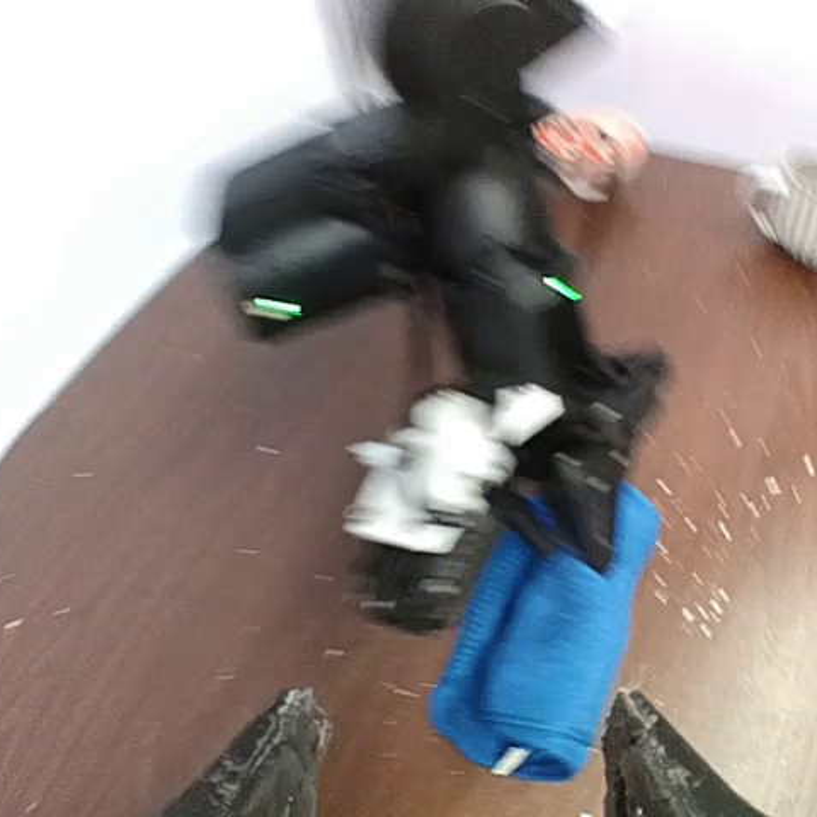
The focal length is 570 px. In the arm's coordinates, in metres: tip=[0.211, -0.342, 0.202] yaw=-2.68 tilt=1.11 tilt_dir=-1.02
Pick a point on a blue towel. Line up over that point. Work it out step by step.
Blue towel: pixel (526, 688)
Where the gripper would land: (523, 780)
Error right in the image ≈ 0.006 m
Error up in the image ≈ 0.036 m
Image right, in the arm's axes = (cos(yaw), sin(yaw)) = (cos(-2.68), sin(-2.68)) = (-0.895, -0.445)
Image up, in the arm's axes = (-sin(yaw), cos(yaw)) = (0.445, -0.895)
Move = error right × image right + error up × image up = 0.006 × (-0.895, -0.445) + 0.036 × (0.445, -0.895) = (0.011, -0.035) m
Target = tip + move = (0.211, -0.342) + (0.011, -0.035) = (0.222, -0.377) m
Length of the move = √(0.011² + (-0.035)²) = 0.037 m
Lined up before moving (within 0.02 m)? 0.037 ≥ 0.02, so no
